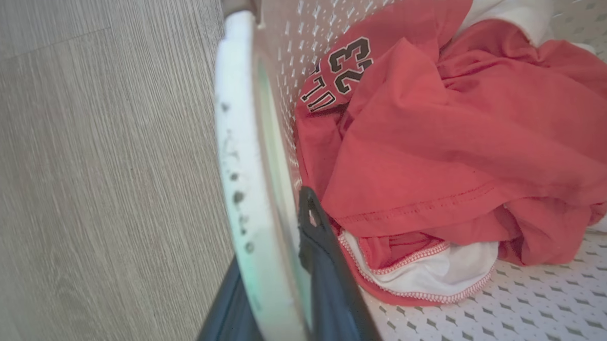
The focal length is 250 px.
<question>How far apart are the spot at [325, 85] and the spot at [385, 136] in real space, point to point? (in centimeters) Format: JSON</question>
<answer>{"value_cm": 5.8}</answer>
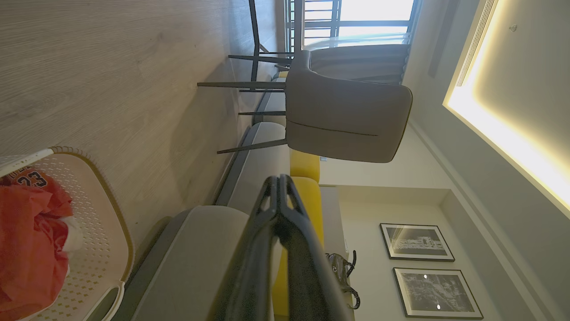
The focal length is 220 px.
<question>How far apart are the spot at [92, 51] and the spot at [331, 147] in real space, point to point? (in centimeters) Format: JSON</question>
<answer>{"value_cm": 92.7}</answer>
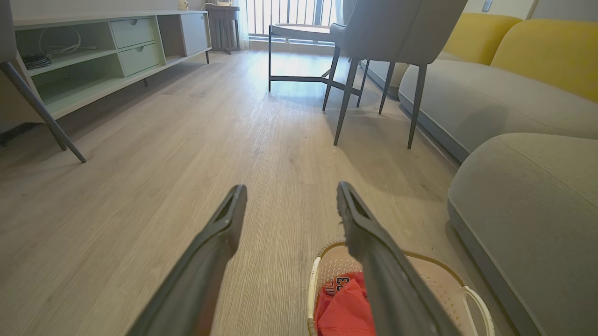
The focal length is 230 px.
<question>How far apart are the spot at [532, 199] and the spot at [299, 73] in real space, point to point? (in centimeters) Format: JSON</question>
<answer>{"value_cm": 207.3}</answer>
